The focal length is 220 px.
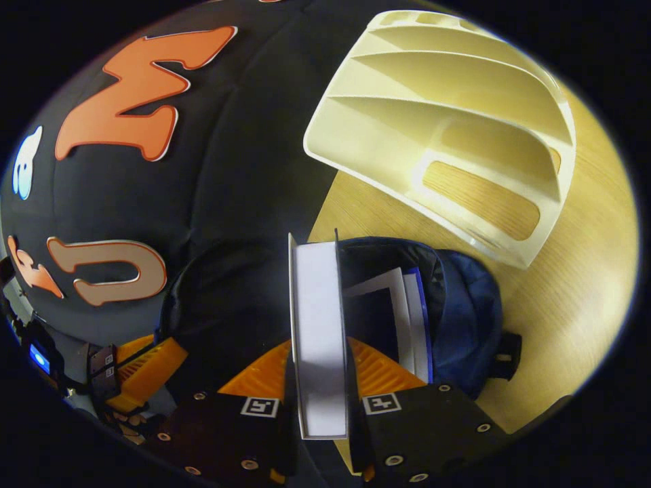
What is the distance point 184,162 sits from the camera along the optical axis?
0.310 m

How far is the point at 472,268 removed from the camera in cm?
20.2

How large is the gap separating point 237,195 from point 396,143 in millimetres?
329

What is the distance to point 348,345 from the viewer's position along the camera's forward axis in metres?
0.127

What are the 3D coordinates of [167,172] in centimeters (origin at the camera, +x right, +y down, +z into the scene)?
(-28.6, -15.2, 30.1)

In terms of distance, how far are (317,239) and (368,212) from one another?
0.198 meters

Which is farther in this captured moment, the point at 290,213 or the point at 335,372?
the point at 290,213

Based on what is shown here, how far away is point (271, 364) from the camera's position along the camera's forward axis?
10.5cm

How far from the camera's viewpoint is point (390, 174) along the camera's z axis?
278 mm

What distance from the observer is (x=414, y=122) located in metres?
0.237

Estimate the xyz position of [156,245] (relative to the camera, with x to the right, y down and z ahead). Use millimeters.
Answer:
(-361, 1, 368)

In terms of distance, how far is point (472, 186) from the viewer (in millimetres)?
214

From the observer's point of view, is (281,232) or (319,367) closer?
(319,367)

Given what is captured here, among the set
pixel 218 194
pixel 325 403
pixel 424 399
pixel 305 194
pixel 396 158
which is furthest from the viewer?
pixel 305 194

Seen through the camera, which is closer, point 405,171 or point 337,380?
point 337,380

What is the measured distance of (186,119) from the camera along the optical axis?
0.261 metres

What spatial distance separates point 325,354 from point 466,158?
0.951ft

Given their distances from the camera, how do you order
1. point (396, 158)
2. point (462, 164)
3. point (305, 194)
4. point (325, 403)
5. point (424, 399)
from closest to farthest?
point (424, 399)
point (325, 403)
point (462, 164)
point (396, 158)
point (305, 194)

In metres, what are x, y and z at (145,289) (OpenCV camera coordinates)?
(-0.454, 0.127, 0.403)

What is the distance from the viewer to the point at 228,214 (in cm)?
43.8

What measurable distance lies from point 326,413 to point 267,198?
46.2 centimetres

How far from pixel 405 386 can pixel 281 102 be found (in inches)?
18.80

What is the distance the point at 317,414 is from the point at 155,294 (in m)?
0.568
